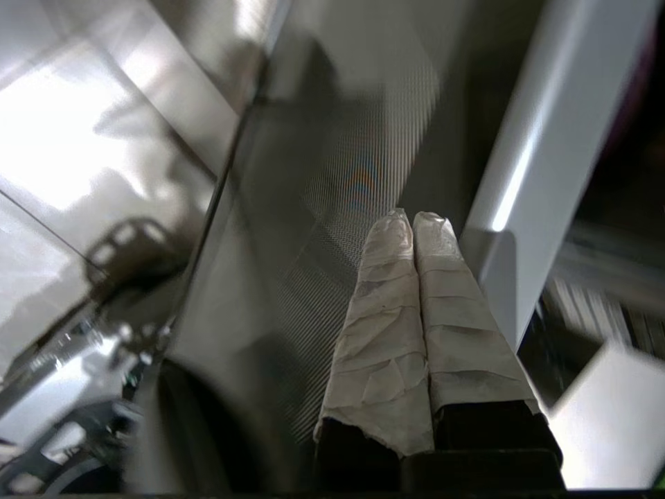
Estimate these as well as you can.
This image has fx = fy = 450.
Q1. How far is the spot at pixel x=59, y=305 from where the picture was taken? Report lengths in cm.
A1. The distance from the camera to the spot at pixel x=59, y=305 is 112.9 cm.

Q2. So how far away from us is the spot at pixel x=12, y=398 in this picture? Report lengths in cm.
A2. The spot at pixel x=12, y=398 has a depth from the camera of 93.1 cm.

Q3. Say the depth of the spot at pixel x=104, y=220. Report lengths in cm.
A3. The spot at pixel x=104, y=220 is at a depth of 112.5 cm.

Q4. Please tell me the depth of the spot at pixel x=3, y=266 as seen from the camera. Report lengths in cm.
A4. The distance from the camera to the spot at pixel x=3, y=266 is 105.9 cm.

